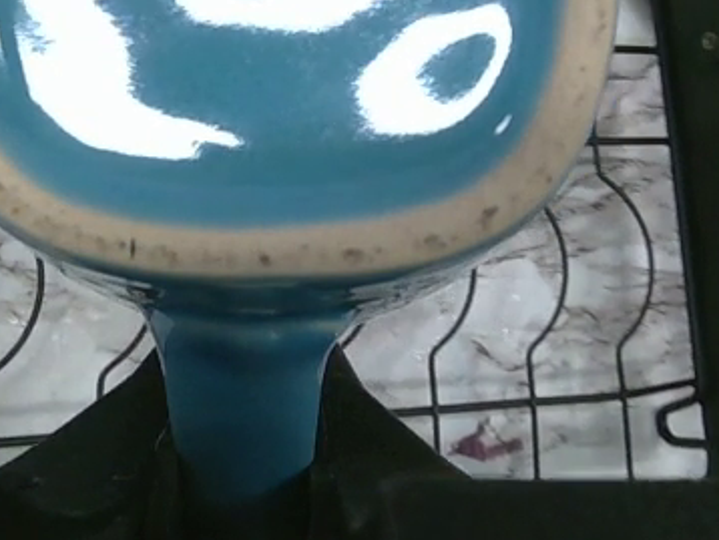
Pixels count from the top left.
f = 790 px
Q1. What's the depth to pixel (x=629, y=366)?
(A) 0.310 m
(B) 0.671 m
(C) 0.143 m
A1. A

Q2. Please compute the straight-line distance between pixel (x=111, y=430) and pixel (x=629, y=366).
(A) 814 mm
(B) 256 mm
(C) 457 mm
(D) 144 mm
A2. B

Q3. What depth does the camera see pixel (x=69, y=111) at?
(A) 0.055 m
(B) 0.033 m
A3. A

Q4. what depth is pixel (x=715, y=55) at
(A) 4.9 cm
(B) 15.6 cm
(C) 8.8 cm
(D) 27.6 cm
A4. D

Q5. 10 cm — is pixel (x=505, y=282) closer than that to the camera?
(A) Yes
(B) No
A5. B

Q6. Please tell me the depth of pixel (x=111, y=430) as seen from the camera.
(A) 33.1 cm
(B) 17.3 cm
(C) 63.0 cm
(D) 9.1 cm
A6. D

